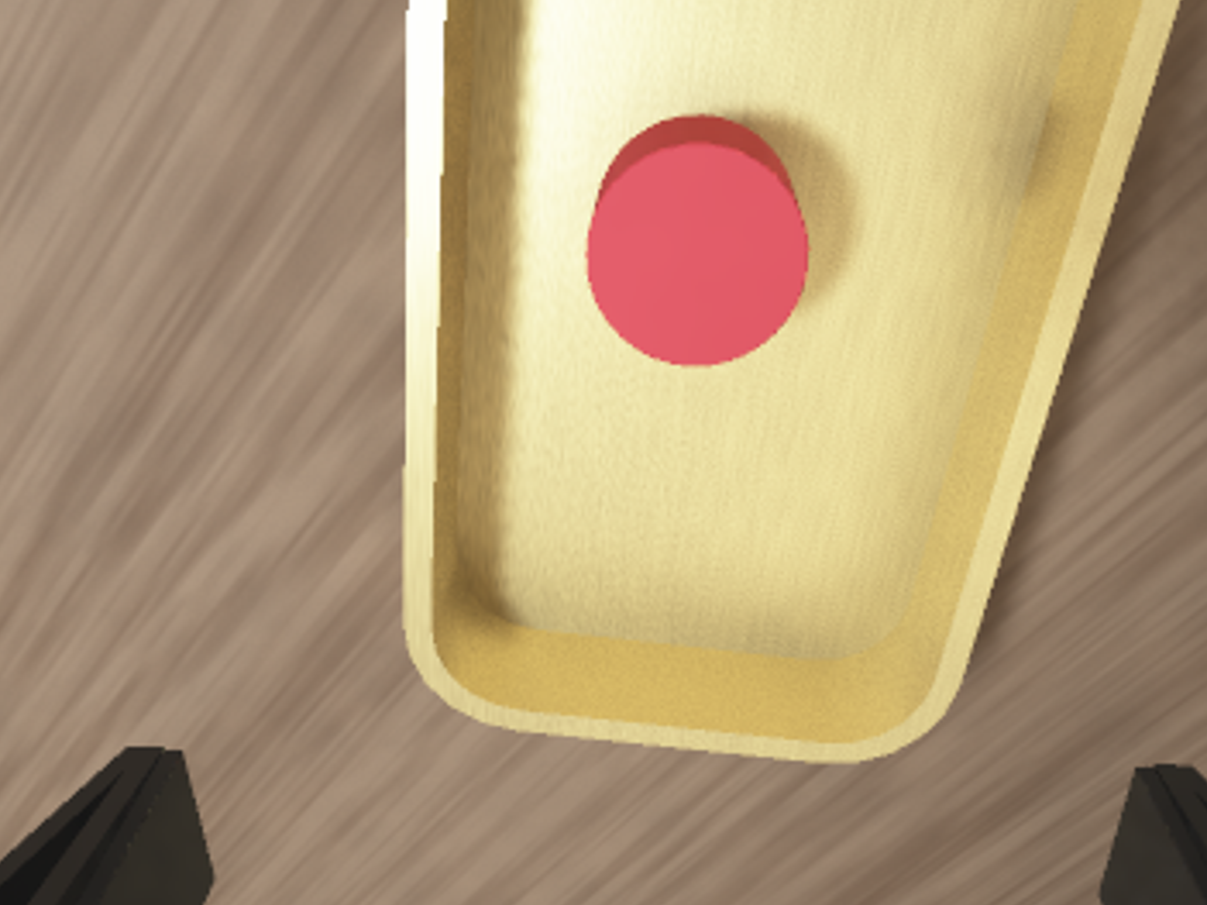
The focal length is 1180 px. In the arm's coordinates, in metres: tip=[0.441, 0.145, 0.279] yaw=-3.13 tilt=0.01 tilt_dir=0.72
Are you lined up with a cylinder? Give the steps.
Cylinder: at (696, 242)
Going straight down, the gripper lands at: (673, 193)
Gap right in the image ≈ 0.005 m
Gap up in the image ≈ -0.011 m
Image right, in the arm's axes = (cos(yaw), sin(yaw)) = (cos(-3.13), sin(-3.13)) = (-1.000, -0.012)
Image up, in the arm's axes = (-sin(yaw), cos(yaw)) = (0.012, -1.000)
Move = gap right × image right + gap up × image up = 0.005 × (-1.000, -0.012) + (-0.011) × (0.012, -1.000) = (-0.005, 0.011) m
Goal = tip + move = (0.441, 0.145) + (-0.005, 0.011) = (0.436, 0.156) m
Distance to move = √((-0.005)² + 0.011²) = 0.012 m
Lined up (within 0.02 m)? 0.012 < 0.02, so yes
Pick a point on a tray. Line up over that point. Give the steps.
Tray: at (919, 160)
Going straight down, the gripper lands at: (673, 193)
Gap right in the image ≈ 0.061 m
Gap up in the image ≈ 0.000 m
Image right, in the arm's axes = (cos(yaw), sin(yaw)) = (cos(-3.13), sin(-3.13)) = (-1.000, -0.012)
Image up, in the arm's axes = (-sin(yaw), cos(yaw)) = (0.012, -1.000)
Move = gap right × image right + gap up × image up = 0.061 × (-1.000, -0.012) + 0.000 × (0.012, -1.000) = (-0.061, -0.001) m
Goal = tip + move = (0.441, 0.145) + (-0.061, -0.001) = (0.380, 0.144) m
Distance to move = √((-0.061)² + (-0.001)²) = 0.061 m
Lined up before moving (within 0.02 m)? 0.061 ≥ 0.02, so no
